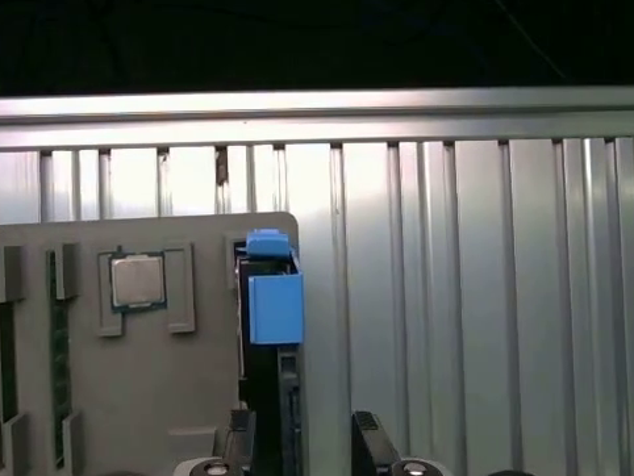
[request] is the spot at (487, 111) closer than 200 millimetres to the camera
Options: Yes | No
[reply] No
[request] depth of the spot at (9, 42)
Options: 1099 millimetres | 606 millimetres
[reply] 1099 millimetres
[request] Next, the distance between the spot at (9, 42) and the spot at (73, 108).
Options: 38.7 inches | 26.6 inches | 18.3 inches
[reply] 38.7 inches
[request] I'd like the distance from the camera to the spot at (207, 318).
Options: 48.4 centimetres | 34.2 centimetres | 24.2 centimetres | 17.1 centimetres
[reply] 34.2 centimetres
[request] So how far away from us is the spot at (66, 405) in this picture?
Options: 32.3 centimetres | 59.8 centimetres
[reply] 32.3 centimetres
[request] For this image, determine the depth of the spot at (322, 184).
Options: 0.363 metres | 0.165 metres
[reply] 0.363 metres
